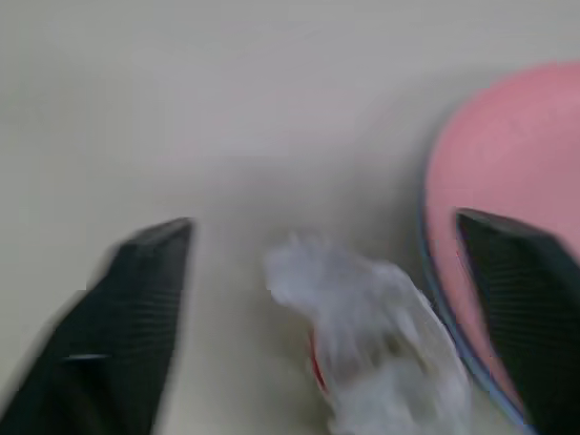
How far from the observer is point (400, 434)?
0.405ft

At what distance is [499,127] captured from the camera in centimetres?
20.0

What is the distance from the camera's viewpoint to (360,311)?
13.5 cm

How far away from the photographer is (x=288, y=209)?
185 millimetres

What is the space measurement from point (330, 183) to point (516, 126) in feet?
0.316

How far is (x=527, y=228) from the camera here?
83 mm

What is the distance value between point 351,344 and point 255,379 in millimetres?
37

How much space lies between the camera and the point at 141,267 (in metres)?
0.071

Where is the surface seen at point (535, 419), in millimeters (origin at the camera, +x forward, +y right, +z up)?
(71, 41, -34)

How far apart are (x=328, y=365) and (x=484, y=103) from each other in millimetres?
145

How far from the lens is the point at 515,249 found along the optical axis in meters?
0.077

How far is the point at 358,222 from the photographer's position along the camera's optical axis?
7.20 inches

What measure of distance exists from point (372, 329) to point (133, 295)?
8.6 cm

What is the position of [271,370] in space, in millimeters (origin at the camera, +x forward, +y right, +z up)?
(146, -6, -53)

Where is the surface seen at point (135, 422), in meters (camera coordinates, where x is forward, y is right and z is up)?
(0.067, -0.025, -0.033)

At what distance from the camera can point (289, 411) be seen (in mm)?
140

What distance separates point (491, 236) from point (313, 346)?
0.242 ft

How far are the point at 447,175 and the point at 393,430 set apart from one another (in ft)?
0.346
